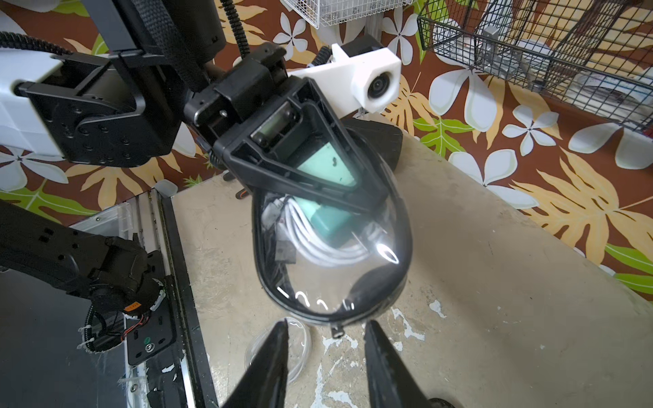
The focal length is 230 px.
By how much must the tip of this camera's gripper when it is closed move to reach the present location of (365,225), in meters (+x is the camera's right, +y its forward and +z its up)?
(0.020, 0.019, 0.040)

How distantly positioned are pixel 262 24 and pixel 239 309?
0.585m

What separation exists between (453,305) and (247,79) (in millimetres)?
470

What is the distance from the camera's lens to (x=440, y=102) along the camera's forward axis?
61.8cm

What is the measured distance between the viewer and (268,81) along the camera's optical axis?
12.5cm

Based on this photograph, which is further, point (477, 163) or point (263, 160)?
point (477, 163)

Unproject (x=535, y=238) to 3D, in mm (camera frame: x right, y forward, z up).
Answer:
(458, 497, -72)

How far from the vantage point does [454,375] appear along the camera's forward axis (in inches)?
14.07

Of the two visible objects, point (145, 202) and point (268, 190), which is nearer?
point (268, 190)

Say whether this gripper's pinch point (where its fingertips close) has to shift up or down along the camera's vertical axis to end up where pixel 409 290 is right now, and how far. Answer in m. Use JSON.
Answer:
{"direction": "down", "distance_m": 0.106}

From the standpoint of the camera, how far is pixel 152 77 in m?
0.165

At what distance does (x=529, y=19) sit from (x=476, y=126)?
20.7 cm

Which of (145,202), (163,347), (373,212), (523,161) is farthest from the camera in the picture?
(145,202)

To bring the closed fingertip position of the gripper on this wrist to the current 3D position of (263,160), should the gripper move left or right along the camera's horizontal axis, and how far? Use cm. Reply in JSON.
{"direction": "left", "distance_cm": 3.2}

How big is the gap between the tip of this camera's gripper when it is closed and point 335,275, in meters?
0.022

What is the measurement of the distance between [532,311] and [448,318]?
151 mm

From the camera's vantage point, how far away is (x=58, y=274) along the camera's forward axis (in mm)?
289

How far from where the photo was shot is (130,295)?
1.199ft

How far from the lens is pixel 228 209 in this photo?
57.7 centimetres

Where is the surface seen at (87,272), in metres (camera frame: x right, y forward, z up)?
(-0.321, 0.308, -0.087)

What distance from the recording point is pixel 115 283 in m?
0.338

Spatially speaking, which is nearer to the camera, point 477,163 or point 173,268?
point 173,268

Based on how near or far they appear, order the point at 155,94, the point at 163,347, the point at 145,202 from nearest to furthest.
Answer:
the point at 155,94
the point at 163,347
the point at 145,202

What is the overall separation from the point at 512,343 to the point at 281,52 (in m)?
0.514

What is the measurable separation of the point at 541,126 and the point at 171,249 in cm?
81.8

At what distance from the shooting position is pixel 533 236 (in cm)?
50.1

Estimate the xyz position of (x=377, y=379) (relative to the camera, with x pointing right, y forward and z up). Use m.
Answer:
(0.017, 0.075, -0.054)
